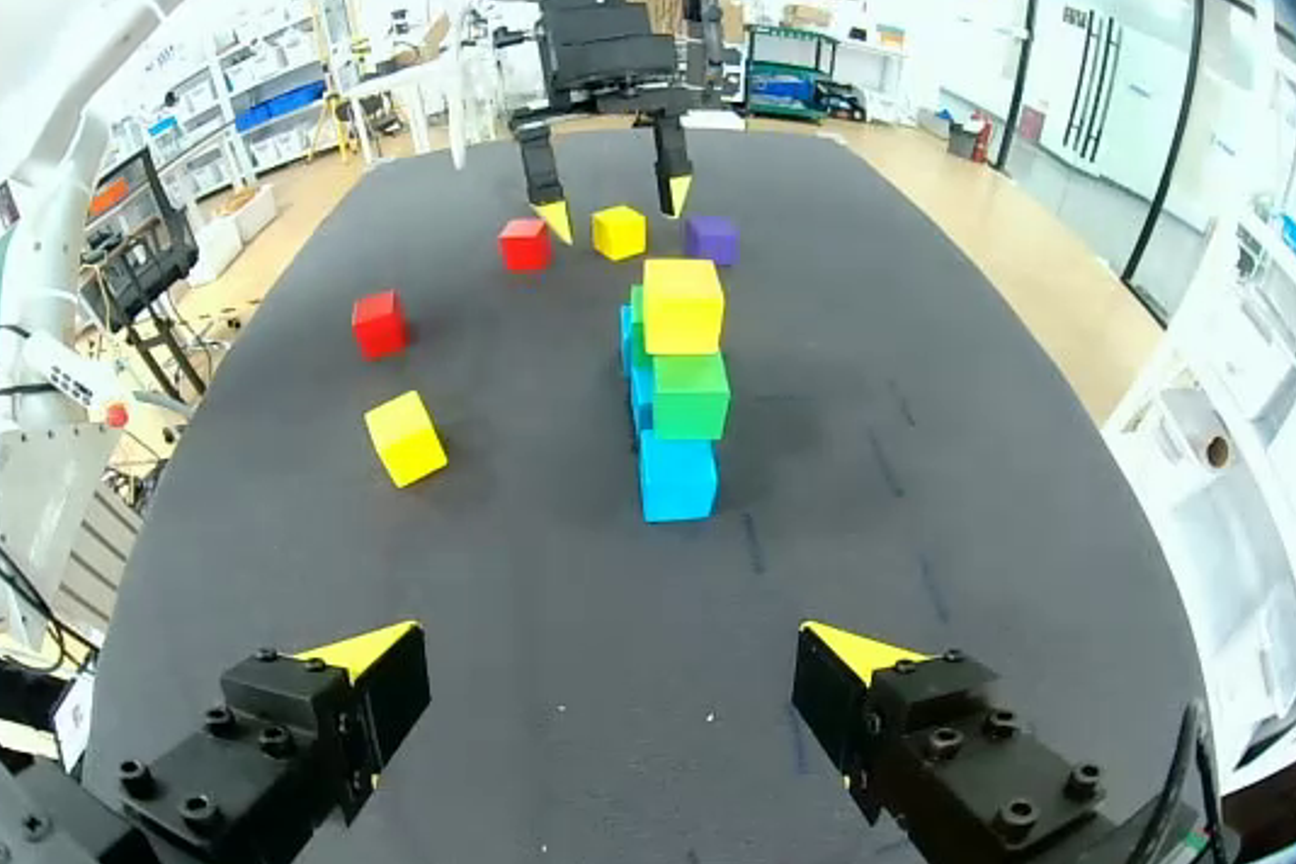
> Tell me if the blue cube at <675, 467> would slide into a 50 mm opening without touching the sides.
Yes.
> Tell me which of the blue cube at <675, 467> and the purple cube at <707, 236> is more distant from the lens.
Farther: the purple cube
